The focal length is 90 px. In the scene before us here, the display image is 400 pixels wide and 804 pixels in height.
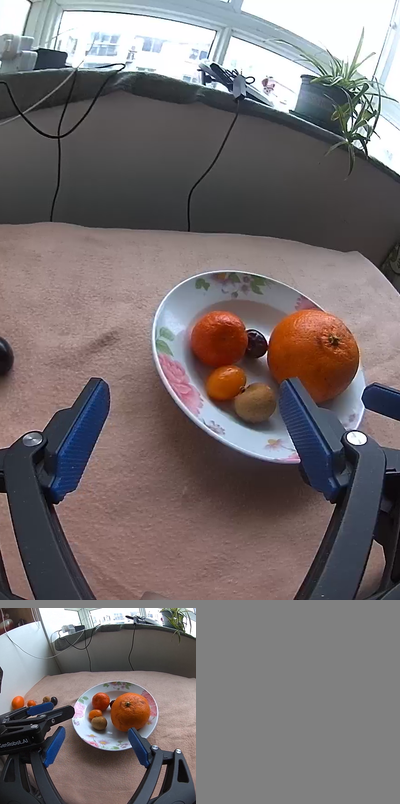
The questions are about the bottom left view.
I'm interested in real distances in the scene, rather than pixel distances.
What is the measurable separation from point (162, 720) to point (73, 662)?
55.3 cm

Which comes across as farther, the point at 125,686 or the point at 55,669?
the point at 55,669

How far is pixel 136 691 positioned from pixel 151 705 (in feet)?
0.191

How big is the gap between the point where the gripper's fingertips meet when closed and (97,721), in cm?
4.2

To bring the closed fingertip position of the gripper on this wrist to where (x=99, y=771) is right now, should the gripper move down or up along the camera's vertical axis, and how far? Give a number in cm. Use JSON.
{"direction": "down", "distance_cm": 7.9}

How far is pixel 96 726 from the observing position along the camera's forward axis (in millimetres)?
173

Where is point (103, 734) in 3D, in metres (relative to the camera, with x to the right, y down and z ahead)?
(0.010, 0.052, 0.169)

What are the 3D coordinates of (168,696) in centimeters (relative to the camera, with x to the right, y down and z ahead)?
(19.8, -2.4, 20.3)

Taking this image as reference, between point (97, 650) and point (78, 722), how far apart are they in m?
0.404

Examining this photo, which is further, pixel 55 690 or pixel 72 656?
pixel 72 656

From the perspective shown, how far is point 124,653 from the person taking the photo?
0.390 m

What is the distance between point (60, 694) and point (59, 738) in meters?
0.251

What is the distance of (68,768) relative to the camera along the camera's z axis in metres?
0.140

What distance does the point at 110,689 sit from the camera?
0.790 ft

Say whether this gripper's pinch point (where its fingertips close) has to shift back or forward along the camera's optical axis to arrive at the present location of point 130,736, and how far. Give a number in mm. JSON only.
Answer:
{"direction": "back", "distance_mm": 28}

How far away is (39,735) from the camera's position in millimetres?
66

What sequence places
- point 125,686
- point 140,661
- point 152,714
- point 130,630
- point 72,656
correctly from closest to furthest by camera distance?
point 152,714
point 125,686
point 130,630
point 140,661
point 72,656

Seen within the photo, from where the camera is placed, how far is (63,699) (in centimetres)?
29.4

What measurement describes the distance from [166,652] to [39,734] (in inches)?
21.02

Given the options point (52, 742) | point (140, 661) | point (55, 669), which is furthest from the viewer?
point (55, 669)

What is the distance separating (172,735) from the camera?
0.442 ft

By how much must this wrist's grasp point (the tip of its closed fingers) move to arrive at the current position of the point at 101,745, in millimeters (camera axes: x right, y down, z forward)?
(7, 29, 6)

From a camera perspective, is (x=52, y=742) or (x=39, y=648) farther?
(x=39, y=648)

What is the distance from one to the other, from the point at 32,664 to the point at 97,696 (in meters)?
0.470

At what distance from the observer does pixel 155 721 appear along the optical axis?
139 mm

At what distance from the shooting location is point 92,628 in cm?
34.6

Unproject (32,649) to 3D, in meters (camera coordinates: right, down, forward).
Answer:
(-0.376, -0.327, 0.360)
